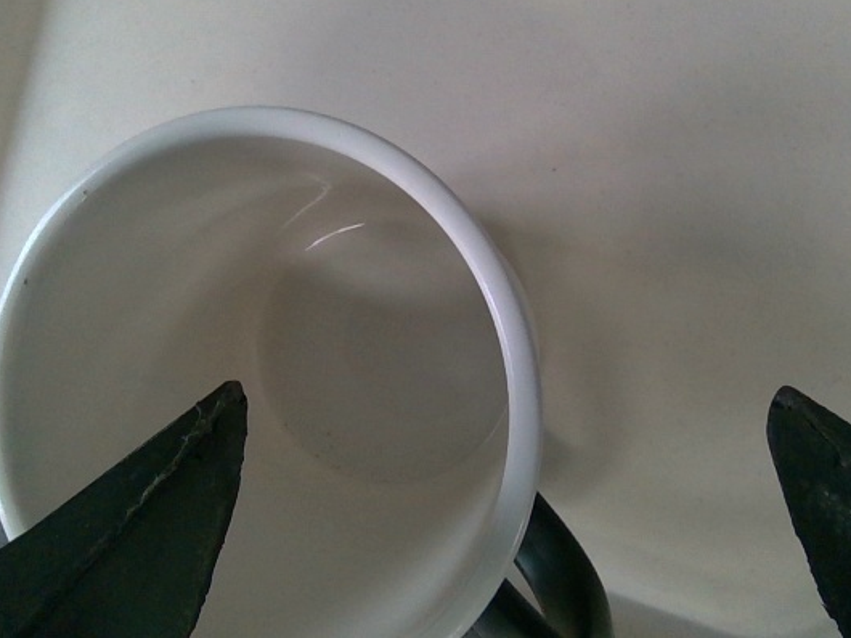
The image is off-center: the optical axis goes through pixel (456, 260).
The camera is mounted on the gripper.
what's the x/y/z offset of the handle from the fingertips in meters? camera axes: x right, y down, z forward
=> [0.001, 0.037, 0.006]
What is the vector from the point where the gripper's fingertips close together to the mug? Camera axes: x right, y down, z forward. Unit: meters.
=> [-0.019, 0.040, 0.075]
